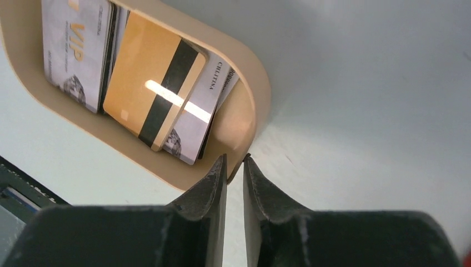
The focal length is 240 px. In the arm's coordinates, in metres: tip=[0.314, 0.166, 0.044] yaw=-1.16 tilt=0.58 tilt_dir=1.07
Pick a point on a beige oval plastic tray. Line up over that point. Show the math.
Beige oval plastic tray: pixel (242, 114)
Where the gripper would land: (247, 144)
Error right in the picture ≈ -0.005 m
Error up in the picture ≈ 0.022 m
Picture right, in the arm's axes = (cos(yaw), sin(yaw)) = (cos(-1.16), sin(-1.16)) = (0.399, -0.917)
Picture up, in the arm's axes = (-sin(yaw), cos(yaw)) = (0.917, 0.399)
Move = error right · picture right + error up · picture up = -0.005 · (0.399, -0.917) + 0.022 · (0.917, 0.399) = (0.018, 0.013) m
New position = tip + move = (0.314, 0.166) + (0.018, 0.013) = (0.332, 0.179) m
Distance to move = √(0.018² + 0.013²) = 0.022 m
Lined up before moving (within 0.02 m)? 0.022 ≥ 0.02, so no
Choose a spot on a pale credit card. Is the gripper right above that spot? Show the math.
Pale credit card: pixel (75, 19)
Where the gripper would land: (247, 144)
Error right in the picture ≈ -0.111 m
Error up in the picture ≈ 0.080 m
Picture right, in the arm's axes = (cos(yaw), sin(yaw)) = (cos(-1.16), sin(-1.16)) = (0.399, -0.917)
Picture up, in the arm's axes = (-sin(yaw), cos(yaw)) = (0.917, 0.399)
Move = error right · picture right + error up · picture up = -0.111 · (0.399, -0.917) + 0.080 · (0.917, 0.399) = (0.029, 0.134) m
New position = tip + move = (0.314, 0.166) + (0.029, 0.134) = (0.343, 0.300) m
Distance to move = √(0.029² + 0.134²) = 0.137 m
Lined up (within 0.02 m)? 0.137 ≥ 0.02, so no
